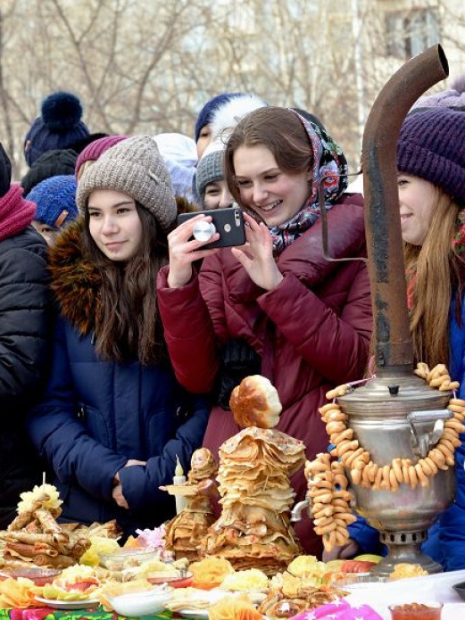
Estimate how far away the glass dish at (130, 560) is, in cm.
524.4
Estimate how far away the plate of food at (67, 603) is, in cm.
489.2
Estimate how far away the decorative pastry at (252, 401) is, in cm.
520.4
